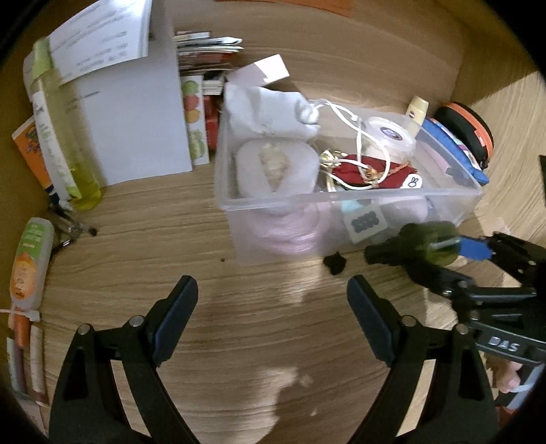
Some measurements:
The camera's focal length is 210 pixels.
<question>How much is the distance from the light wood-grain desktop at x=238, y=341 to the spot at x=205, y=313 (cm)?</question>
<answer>3.1 cm</answer>
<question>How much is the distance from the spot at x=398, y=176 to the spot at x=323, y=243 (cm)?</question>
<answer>8.7 cm</answer>
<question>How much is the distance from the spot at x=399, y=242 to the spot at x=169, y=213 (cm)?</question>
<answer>20.2 cm</answer>
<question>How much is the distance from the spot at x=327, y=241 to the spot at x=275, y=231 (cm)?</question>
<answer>4.6 cm</answer>
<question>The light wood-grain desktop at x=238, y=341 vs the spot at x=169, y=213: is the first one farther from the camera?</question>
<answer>no</answer>
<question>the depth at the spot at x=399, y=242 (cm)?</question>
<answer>13.0 cm</answer>
